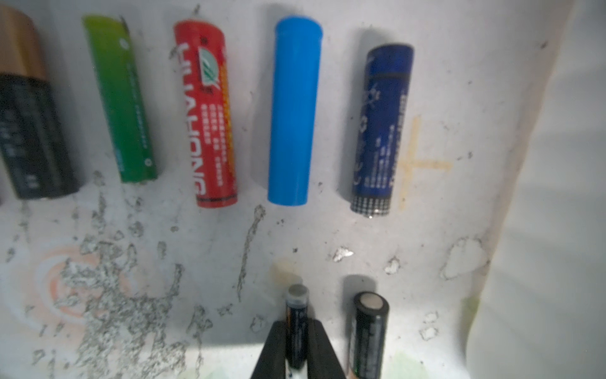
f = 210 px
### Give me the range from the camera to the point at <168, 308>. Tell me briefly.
About 8.8 cm from the camera.

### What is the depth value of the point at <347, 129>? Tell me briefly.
7.4 cm, roughly.

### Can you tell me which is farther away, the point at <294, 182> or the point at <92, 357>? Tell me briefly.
The point at <92, 357> sits farther back.

